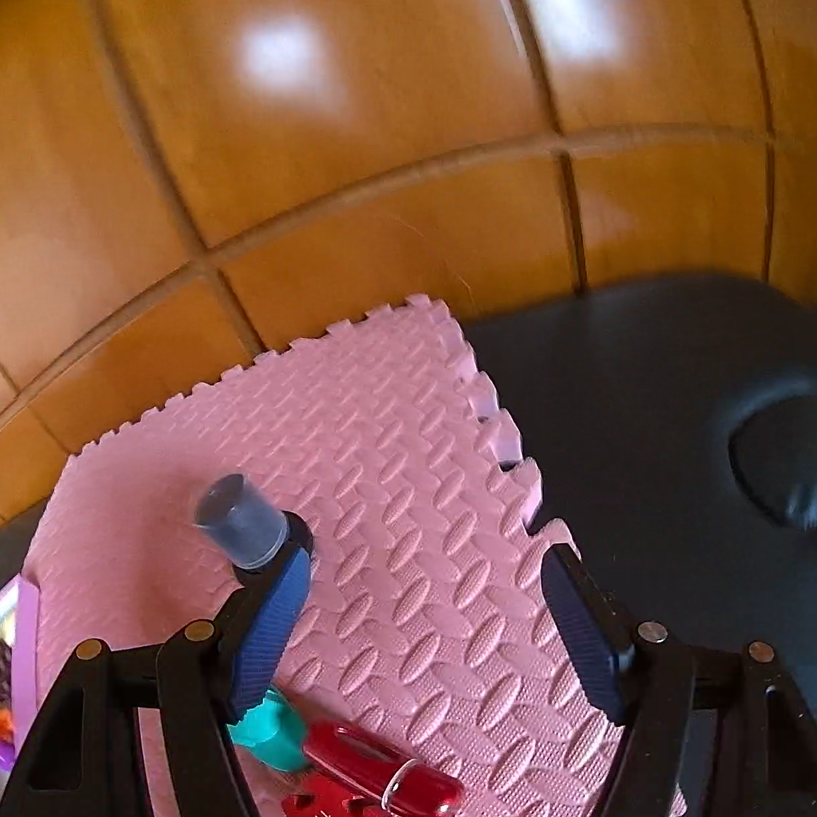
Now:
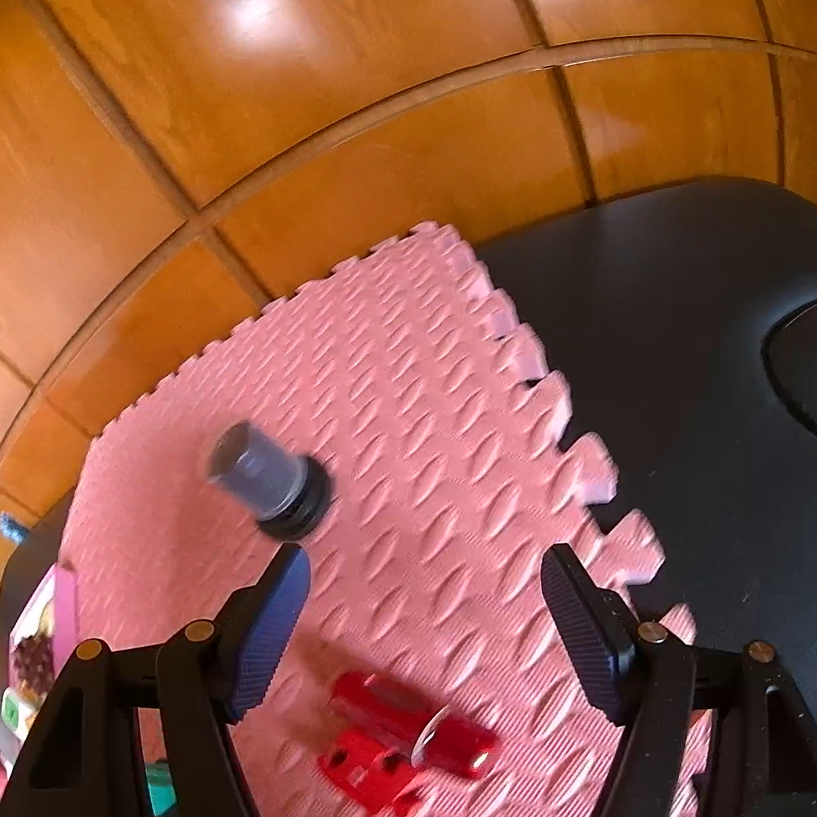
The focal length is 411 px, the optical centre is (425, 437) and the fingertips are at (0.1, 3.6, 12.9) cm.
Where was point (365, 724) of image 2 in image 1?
[332, 770]
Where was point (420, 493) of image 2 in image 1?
[397, 561]
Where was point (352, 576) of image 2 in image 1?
[326, 632]
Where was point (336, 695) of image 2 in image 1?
[306, 742]
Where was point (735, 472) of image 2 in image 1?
[691, 559]
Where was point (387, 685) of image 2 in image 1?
[356, 735]
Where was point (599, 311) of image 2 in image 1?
[575, 402]
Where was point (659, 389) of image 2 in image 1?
[624, 482]
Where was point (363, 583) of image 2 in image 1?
[336, 640]
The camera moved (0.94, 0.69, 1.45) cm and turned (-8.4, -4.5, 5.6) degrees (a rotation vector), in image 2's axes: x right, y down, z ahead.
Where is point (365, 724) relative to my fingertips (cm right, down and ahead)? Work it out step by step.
In image 1: (332, 770)
Lens distortion: too large to triangulate
Depth ≈ 13.2 cm
Right of the camera ≈ -2.4 cm
Down from the camera ≈ 11.3 cm
From the fingertips = (right, down, depth) - fingertips = (-2.4, 11.3, 13.2) - (0.1, 3.6, 12.9) = (-2.5, 7.7, 0.3) cm
Is that point where the fingertips would close? no
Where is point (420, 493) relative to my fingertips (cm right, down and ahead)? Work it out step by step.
In image 1: (397, 561)
Lens distortion: too large to triangulate
Depth ≈ 21.0 cm
Right of the camera = (x - centre x) · depth / focal length = (420 - 425) · 21.0 / 411 = -0.3 cm
Down from the camera = (y - centre y) · depth / focal length = (493 - 437) · 21.0 / 411 = 2.9 cm
From the fingertips = (right, down, depth) - fingertips = (-0.3, 2.9, 21.0) - (0.1, 3.6, 12.9) = (-0.4, -0.7, 8.1) cm
Is that point where the fingertips would close? no
